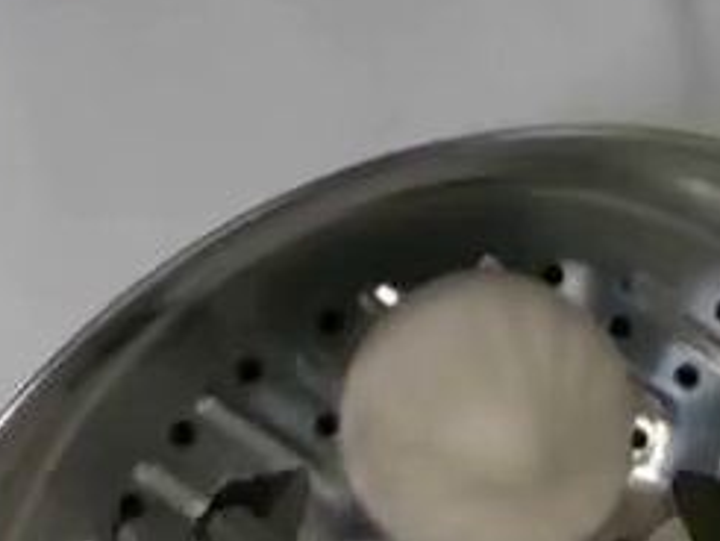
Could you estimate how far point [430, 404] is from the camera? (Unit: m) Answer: About 0.224 m from the camera.
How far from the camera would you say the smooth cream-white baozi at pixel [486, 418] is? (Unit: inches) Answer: It's about 8.6 in away.
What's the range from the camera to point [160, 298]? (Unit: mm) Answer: The camera is 189 mm from point [160, 298].
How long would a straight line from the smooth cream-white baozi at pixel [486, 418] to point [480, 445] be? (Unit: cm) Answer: Around 0.6 cm, point to point.
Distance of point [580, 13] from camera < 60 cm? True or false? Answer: True
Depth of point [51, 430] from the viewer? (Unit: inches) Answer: Close to 7.7 in.
